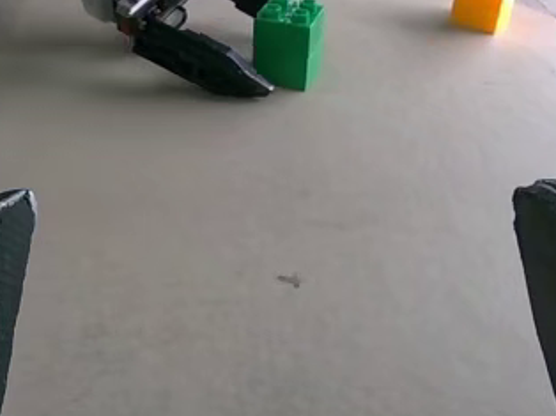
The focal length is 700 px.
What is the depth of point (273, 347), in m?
0.22
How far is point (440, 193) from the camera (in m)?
0.29
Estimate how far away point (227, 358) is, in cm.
21.9
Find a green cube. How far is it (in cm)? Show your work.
Position in the image: (289, 25)
Edges: (254, 38), (321, 44)
Size in the image = sqrt((321 - 254)^2 + (44 - 38)^2) = 67 px
Physical size: about 3.5 cm
Distance = focal length * physical size / size in the image = 700 * 3.5 / 67 = 36.6 cm
